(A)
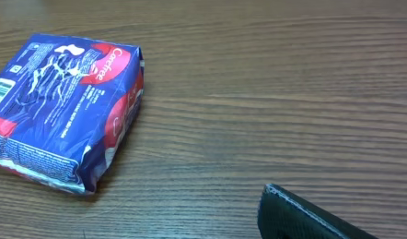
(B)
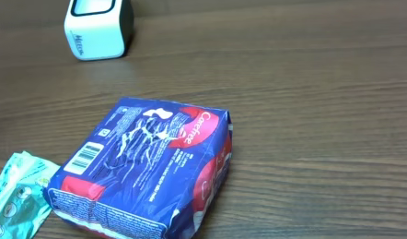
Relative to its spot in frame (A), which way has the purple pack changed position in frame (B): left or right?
Right.

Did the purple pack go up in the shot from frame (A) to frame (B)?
No.

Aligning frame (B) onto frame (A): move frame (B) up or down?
Up.

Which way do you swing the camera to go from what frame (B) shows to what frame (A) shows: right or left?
Right.

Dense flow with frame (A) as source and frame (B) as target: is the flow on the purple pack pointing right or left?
Right.

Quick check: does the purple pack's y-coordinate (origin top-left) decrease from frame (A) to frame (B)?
No.

